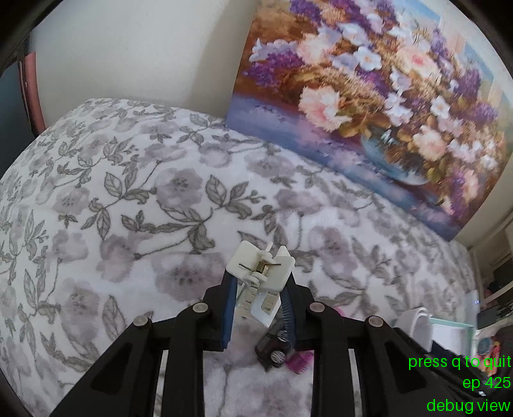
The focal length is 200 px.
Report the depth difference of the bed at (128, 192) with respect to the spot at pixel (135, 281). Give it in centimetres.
Roughly 5.3 centimetres
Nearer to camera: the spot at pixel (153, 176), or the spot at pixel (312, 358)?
The spot at pixel (312, 358)
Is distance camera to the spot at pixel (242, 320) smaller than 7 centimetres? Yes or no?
No
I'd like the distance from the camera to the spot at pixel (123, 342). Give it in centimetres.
Roughly 4.8 centimetres
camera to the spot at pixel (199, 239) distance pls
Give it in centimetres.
Roughly 20.1 centimetres
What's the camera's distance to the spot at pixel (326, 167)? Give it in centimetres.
Roughly 32.5 centimetres
